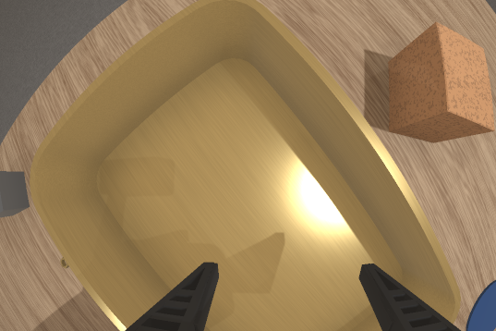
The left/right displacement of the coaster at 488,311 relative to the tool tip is 27.3 cm right.
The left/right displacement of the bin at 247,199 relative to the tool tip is 2.7 cm left.
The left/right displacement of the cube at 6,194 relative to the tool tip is 26.0 cm left.
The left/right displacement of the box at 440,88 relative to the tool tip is 9.8 cm right.
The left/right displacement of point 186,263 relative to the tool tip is 7.6 cm left.
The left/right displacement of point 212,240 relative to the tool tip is 5.4 cm left.
